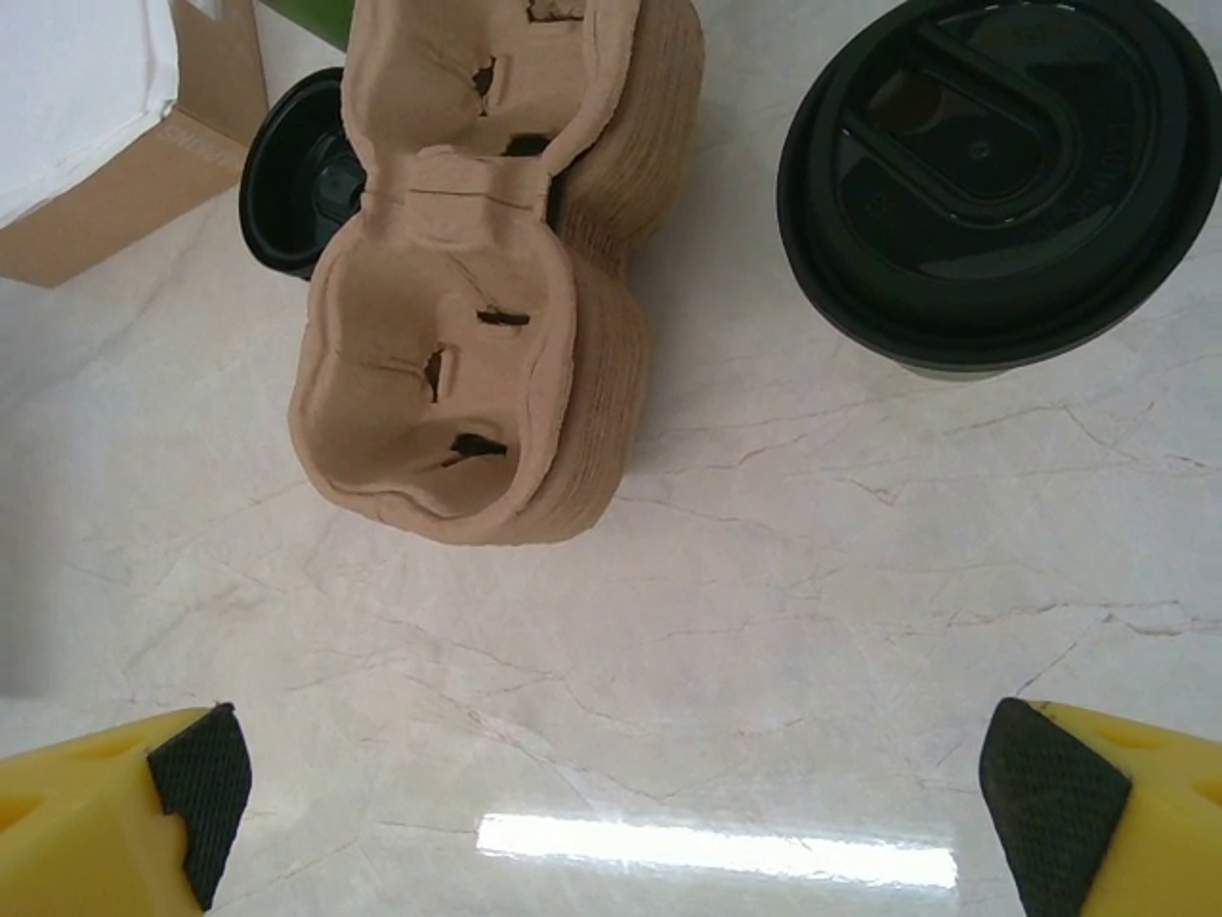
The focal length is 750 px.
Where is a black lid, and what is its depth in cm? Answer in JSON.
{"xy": [302, 180], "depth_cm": 34.2}
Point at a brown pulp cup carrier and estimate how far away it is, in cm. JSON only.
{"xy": [468, 396], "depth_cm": 27.7}
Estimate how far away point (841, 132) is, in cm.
16.7
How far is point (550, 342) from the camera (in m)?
0.21
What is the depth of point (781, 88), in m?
0.30
